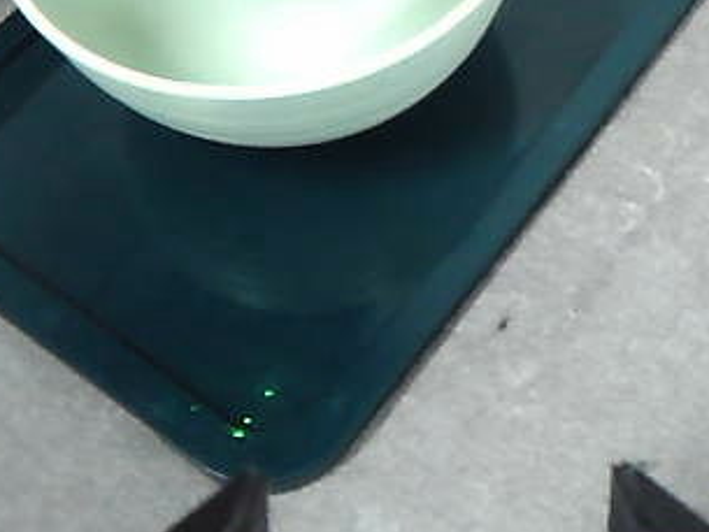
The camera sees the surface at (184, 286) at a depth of 11 inches.
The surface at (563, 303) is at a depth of 11 inches.
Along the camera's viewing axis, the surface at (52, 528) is 10 inches out.
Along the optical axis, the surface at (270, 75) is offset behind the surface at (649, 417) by 2 inches.
